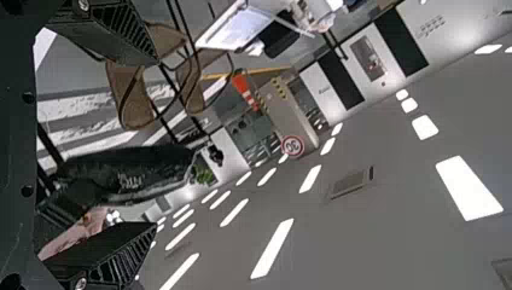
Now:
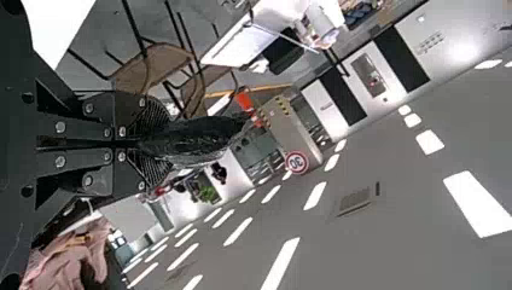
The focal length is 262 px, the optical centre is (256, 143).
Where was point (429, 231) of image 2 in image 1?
[418, 214]
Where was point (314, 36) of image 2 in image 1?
[311, 20]
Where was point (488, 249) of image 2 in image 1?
[471, 232]
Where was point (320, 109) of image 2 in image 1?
[318, 92]
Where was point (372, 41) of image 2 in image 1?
[372, 23]
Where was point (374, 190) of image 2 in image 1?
[368, 174]
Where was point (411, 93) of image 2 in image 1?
[409, 78]
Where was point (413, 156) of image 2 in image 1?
[407, 141]
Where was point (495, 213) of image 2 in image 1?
[483, 197]
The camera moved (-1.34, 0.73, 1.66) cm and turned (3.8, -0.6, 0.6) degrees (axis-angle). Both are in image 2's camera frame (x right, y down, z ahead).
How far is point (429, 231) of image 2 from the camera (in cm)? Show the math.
Same point in image 1: (418, 214)
Lens distortion: small
With the camera's turn undone = (418, 214) rotated by (-3.8, 0.6, -0.6) degrees = (426, 232)
Parallax in x = 426 − 429 = -3 px, too small to triangulate
Estimated depth ≈ 246.9 cm
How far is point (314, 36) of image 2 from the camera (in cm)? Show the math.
Same point in image 1: (311, 20)
Lens distortion: small
With the camera's turn undone = (311, 20) rotated by (-3.8, 0.6, -0.6) degrees = (311, 40)
Parallax in y = 40 − 36 = 4 px, too small to triangulate
Estimated depth ≈ 140.5 cm
